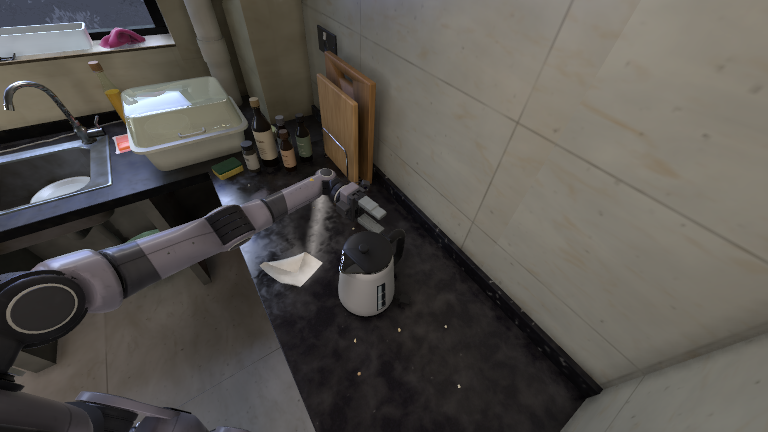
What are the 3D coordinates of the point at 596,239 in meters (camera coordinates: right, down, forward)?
(0.389, 0.043, 0.515)

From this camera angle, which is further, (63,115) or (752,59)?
(63,115)

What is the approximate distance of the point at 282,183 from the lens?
1088mm

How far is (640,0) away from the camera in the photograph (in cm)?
35.6

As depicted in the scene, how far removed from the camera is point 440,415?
61.6cm

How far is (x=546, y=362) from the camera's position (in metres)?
0.704

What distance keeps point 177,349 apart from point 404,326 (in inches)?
50.33

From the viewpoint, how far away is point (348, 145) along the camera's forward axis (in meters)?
0.993

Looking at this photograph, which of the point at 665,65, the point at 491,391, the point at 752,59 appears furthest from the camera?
the point at 491,391

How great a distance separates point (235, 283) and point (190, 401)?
1.884 feet

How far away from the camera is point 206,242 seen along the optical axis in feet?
1.767

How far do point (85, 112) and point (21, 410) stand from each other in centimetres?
146.4

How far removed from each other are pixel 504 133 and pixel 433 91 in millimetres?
227

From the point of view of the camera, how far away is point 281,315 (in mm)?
742

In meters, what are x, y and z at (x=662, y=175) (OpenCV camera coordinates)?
(0.399, -0.058, 0.403)

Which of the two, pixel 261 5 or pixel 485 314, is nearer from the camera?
pixel 485 314

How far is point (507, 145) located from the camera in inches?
23.39

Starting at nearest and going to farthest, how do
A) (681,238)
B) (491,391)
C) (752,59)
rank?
(752,59)
(681,238)
(491,391)

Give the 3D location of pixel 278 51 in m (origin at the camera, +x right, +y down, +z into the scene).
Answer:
(-0.445, -0.693, 1.185)

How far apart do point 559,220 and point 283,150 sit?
920 mm

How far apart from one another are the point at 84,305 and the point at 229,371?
3.826 feet

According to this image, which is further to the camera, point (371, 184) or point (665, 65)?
point (371, 184)

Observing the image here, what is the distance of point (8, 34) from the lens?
1.071 meters
